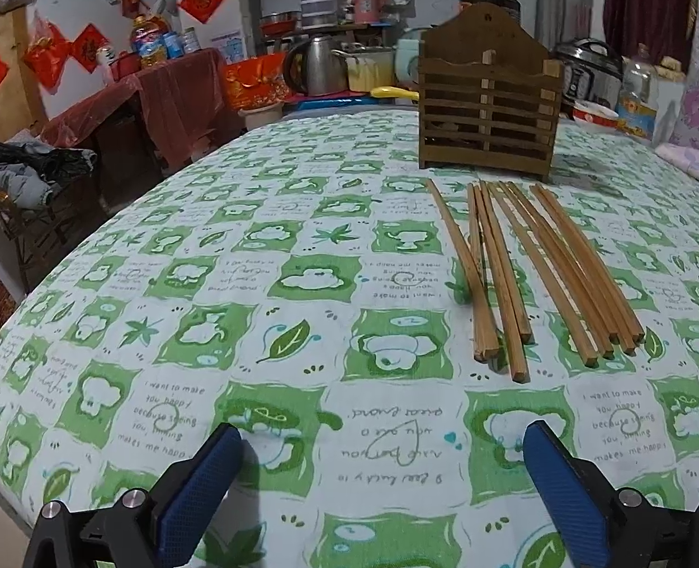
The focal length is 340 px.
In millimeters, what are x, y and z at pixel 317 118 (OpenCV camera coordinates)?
(-72, -348, 664)

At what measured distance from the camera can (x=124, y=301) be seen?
187mm

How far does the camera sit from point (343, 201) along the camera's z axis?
27.1 centimetres

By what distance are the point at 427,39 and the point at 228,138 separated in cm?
212.7

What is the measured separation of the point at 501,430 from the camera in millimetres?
105

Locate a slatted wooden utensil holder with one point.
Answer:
(488, 100)

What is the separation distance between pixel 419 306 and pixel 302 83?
3.734 ft

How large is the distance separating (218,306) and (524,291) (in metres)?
0.164

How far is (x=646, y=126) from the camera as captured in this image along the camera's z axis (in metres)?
0.556

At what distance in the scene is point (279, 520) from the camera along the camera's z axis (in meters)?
0.086

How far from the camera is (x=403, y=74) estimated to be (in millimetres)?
920

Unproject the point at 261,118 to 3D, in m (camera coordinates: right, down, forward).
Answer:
(-0.546, -1.007, 1.876)

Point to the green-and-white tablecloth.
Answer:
(270,341)

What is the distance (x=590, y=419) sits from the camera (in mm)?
101

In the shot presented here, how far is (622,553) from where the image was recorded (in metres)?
0.035

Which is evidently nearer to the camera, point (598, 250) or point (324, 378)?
point (324, 378)

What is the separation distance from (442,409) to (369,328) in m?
0.051

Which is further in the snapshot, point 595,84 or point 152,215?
point 595,84

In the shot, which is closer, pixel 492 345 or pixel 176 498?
pixel 176 498
